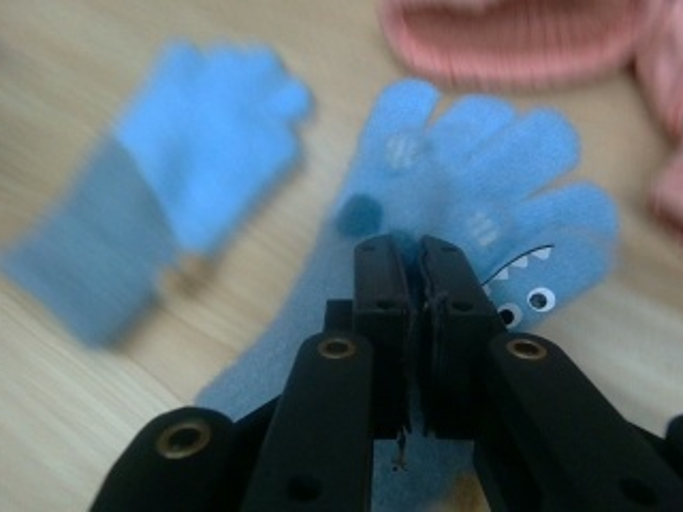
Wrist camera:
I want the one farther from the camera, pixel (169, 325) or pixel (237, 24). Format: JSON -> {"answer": "pixel (237, 24)"}
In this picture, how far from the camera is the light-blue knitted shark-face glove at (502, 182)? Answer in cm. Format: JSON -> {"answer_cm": 16.5}
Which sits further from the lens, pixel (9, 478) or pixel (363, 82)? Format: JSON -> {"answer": "pixel (363, 82)"}
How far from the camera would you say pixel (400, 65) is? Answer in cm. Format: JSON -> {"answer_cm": 20.1}
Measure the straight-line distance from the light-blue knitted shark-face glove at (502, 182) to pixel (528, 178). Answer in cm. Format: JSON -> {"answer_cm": 1.0}
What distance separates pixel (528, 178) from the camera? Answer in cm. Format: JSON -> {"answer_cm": 16.6}
